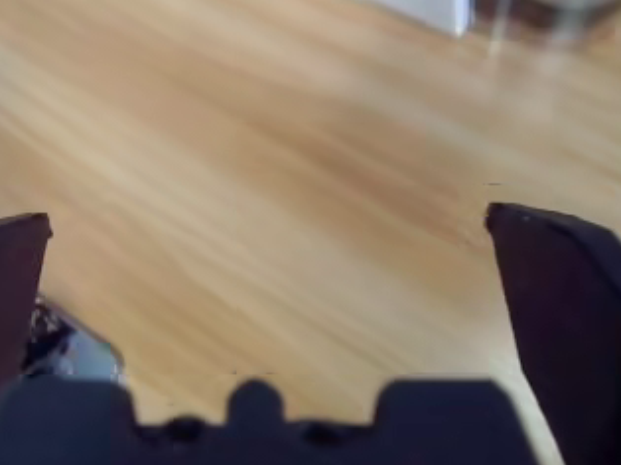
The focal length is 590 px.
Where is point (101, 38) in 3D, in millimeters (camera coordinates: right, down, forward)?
(-142, -132, 388)

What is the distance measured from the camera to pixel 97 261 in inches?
15.10

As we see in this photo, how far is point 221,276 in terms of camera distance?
0.362 meters

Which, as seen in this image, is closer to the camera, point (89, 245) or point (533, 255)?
point (533, 255)

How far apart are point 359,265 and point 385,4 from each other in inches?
5.88

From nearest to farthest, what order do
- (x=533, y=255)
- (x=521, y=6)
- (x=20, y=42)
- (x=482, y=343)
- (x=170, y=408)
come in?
(x=533, y=255) < (x=521, y=6) < (x=482, y=343) < (x=170, y=408) < (x=20, y=42)

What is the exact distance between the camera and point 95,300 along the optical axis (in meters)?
0.383

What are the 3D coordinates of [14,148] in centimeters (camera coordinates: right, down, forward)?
(-21.2, -6.0, 40.3)

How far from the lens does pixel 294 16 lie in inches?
14.04

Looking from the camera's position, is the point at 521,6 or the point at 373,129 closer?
the point at 521,6

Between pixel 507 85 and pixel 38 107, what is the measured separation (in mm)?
305

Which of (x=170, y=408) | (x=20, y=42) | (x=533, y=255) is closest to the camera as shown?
(x=533, y=255)

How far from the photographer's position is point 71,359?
376 mm

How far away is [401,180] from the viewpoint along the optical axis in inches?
13.34

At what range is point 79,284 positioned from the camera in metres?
0.387

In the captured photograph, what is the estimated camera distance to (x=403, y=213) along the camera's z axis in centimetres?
33.8

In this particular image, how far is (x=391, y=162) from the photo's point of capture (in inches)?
13.40

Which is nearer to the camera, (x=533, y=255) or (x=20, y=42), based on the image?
(x=533, y=255)

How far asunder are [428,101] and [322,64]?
6.6 centimetres

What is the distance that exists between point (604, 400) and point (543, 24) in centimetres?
25.2

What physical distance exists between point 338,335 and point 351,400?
38 mm

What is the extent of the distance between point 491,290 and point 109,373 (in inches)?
9.50

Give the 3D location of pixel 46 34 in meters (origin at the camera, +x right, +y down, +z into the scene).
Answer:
(-0.186, -0.140, 0.399)
